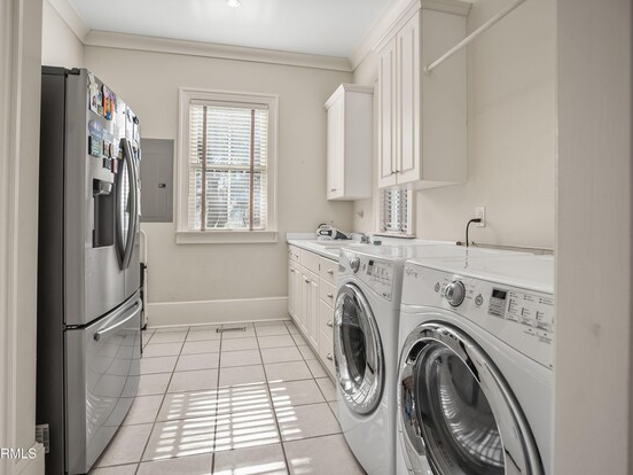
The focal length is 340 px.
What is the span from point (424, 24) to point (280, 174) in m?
2.18

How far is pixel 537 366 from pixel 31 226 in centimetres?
172

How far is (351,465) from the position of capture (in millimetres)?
1595

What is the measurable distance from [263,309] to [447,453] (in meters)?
3.05

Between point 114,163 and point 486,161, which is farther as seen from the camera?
point 486,161

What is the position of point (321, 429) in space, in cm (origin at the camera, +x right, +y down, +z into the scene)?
(3, 104, 187)

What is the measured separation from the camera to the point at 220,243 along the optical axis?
383 cm

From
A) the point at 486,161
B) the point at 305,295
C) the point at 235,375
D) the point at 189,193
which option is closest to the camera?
the point at 486,161

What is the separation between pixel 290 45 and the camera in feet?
12.1

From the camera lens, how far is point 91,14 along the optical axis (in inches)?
125

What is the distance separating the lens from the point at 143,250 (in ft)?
11.8

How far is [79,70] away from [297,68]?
290cm

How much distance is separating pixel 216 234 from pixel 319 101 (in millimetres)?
1947

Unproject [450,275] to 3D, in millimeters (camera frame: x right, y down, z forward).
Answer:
(388, 112, 1004)

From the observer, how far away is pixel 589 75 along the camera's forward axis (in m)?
0.42

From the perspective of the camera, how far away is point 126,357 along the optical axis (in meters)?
1.94

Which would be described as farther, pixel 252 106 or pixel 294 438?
pixel 252 106

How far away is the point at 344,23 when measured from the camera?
326 cm

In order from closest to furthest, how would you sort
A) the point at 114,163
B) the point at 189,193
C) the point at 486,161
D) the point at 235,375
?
1. the point at 114,163
2. the point at 486,161
3. the point at 235,375
4. the point at 189,193

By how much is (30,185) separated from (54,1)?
2545 mm

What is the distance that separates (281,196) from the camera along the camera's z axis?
3967 millimetres

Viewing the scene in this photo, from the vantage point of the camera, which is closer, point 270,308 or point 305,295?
point 305,295

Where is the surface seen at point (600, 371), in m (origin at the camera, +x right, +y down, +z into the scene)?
(0.33, 0.15, 0.40)
